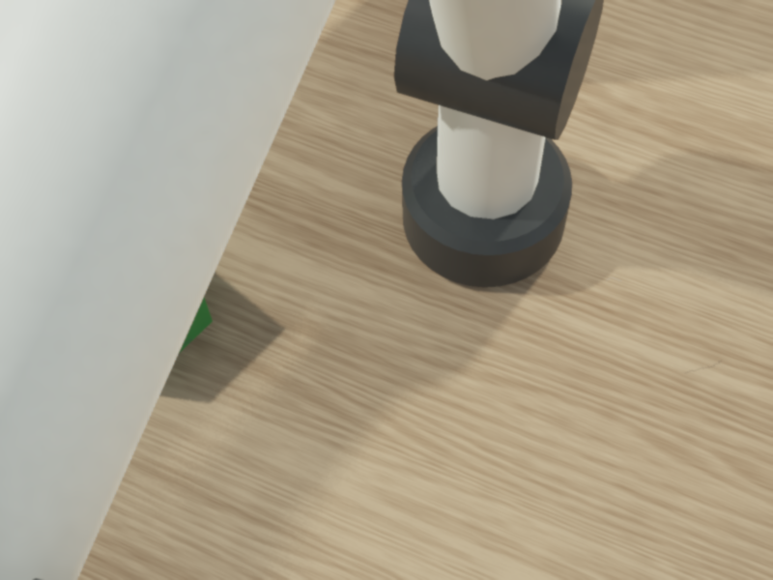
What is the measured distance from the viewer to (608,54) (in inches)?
21.60

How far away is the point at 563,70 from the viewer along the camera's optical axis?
372mm

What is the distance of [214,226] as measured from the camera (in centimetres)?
14.4

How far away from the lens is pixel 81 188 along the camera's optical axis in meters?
0.130

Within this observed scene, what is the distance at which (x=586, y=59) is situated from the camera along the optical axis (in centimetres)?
41.2

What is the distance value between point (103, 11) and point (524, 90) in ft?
0.854

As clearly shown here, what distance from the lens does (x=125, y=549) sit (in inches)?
17.26

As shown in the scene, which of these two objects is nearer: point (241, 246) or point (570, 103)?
point (570, 103)

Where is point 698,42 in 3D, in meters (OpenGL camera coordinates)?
(0.150, 0.120, -0.551)

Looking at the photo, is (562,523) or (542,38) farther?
(562,523)

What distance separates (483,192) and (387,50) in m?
0.135

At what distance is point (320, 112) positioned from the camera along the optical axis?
53.6 cm

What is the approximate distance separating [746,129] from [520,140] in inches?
6.20

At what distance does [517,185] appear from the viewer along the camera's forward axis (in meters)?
0.448

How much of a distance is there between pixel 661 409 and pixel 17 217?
1.216ft

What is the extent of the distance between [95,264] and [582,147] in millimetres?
416

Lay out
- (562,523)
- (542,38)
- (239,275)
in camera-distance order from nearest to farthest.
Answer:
(542,38) < (562,523) < (239,275)

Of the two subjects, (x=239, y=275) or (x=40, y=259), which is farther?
(x=239, y=275)

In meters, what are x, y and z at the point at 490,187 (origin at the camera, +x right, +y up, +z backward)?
(0.040, 0.040, -0.445)

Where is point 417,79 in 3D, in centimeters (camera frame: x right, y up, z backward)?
(1.1, 7.2, -39.3)

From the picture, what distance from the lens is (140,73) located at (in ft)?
0.437

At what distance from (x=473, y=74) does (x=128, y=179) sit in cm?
26.4

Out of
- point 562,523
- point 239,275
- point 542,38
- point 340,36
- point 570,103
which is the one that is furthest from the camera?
point 340,36
